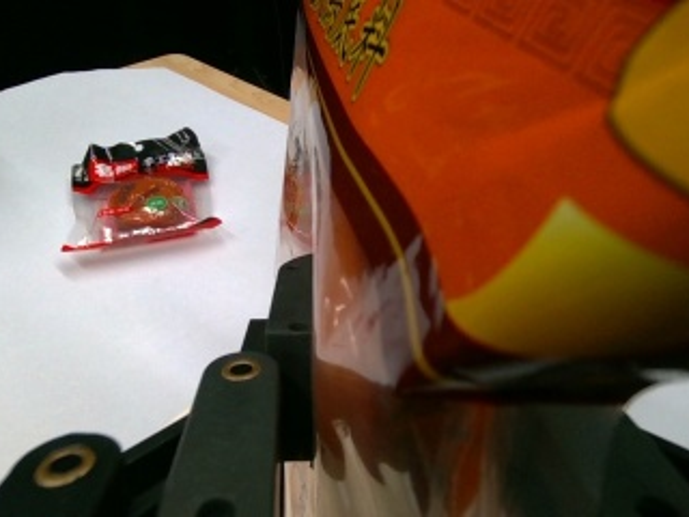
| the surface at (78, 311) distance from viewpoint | 31.3cm |
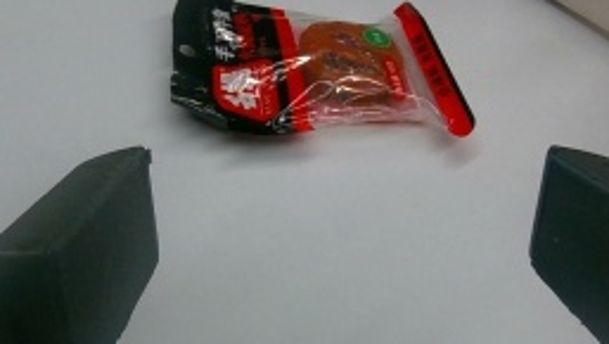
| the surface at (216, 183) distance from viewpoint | 23.4cm |
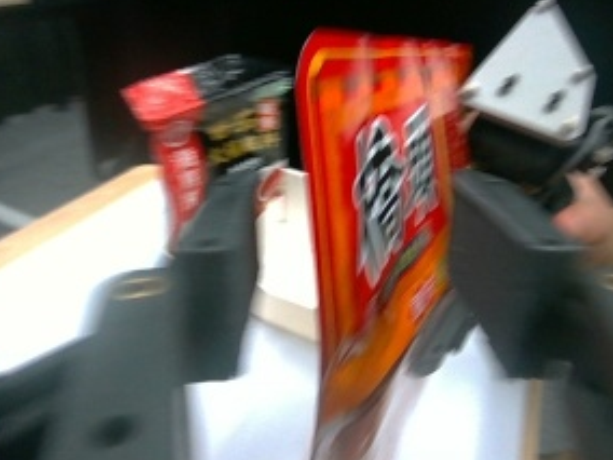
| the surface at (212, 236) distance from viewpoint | 8.1cm |
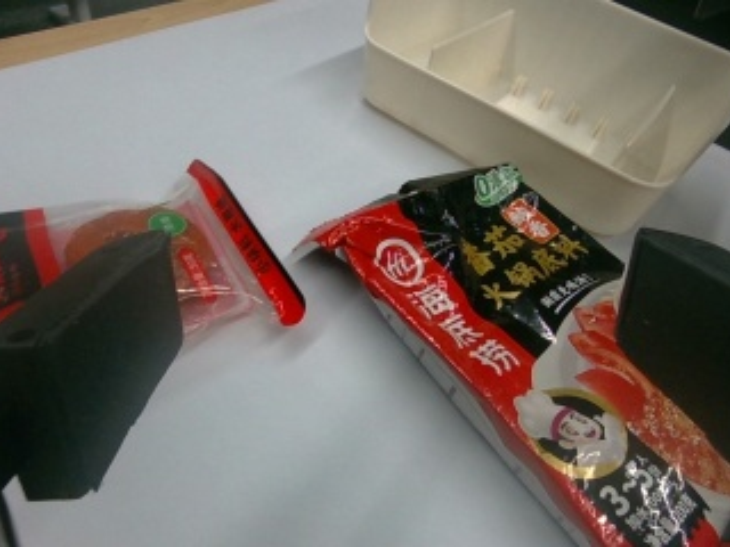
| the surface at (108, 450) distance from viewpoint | 7.0cm |
